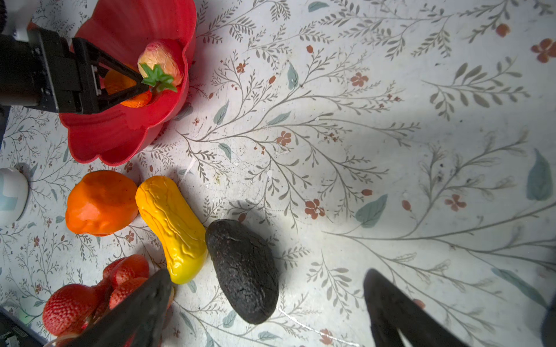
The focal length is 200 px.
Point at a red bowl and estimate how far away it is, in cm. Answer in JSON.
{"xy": [111, 135], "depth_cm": 29.2}
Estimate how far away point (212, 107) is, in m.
0.252
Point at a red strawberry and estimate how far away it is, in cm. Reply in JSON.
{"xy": [72, 304], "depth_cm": 17.1}
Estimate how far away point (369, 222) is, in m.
0.173
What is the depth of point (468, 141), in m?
0.155
